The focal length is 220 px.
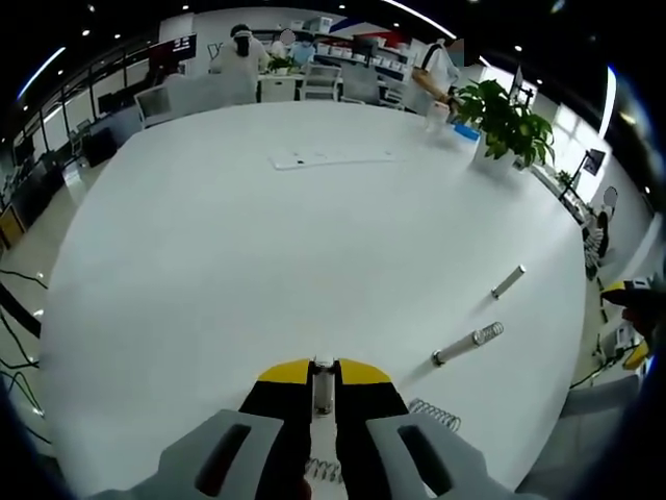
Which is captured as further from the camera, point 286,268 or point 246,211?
point 246,211

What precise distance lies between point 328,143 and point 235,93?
81.4 centimetres

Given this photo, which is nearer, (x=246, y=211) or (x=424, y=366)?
(x=424, y=366)

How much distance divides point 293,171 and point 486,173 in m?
0.64

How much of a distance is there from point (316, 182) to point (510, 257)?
0.35m

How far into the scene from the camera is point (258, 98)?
78.55 inches

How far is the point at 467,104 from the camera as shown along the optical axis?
0.47m

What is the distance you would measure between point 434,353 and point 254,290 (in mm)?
177

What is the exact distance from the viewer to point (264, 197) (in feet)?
0.93

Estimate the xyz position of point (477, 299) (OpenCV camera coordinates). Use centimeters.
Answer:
(18.3, 4.8, 22.0)

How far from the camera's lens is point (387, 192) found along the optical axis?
1.092 ft

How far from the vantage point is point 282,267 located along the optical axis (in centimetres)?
21.6

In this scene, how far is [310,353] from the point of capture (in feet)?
0.54

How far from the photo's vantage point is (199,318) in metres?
0.17

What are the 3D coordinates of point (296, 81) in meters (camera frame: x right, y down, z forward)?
(-0.373, -2.136, 1.988)

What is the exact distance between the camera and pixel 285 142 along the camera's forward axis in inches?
16.44

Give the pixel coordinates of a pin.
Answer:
[324,388]

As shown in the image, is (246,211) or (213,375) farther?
(246,211)
